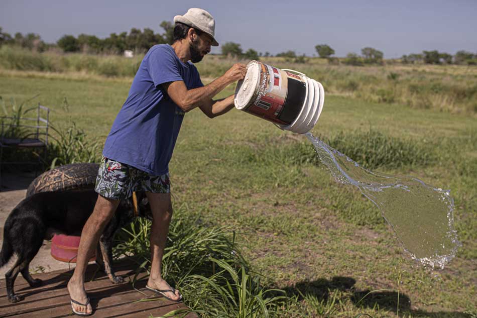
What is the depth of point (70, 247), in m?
3.775
